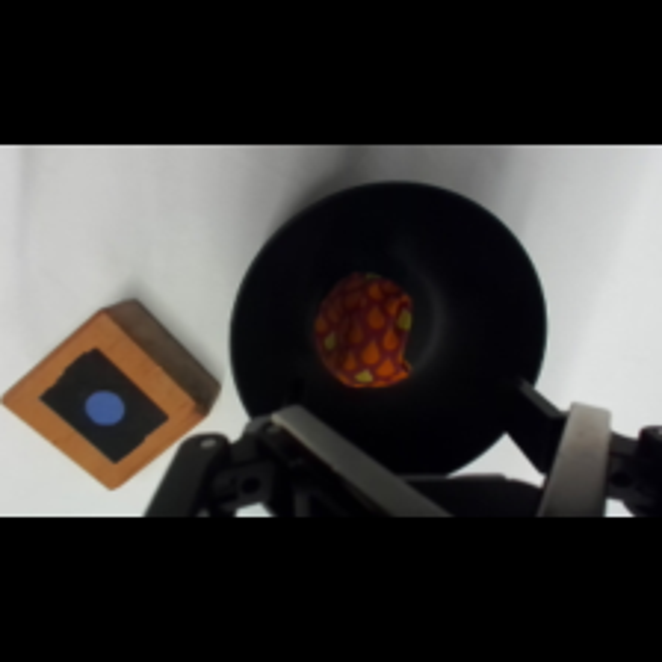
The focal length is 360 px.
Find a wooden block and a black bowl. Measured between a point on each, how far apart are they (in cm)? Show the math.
Wooden block: at (119, 391), depth ≈ 21.4 cm
Black bowl: at (480, 302), depth ≈ 22.7 cm
Gap in the image plane ≈ 22.8 cm
Depth gap = 22.7 − 21.4 = 1.3 cm
Straight-line distance = √(gap in the image plane² + depth gap²) = √(22.8² + 1.3²) = 22.8 cm
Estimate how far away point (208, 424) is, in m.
0.263
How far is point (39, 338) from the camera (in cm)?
23.9
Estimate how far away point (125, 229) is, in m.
0.227
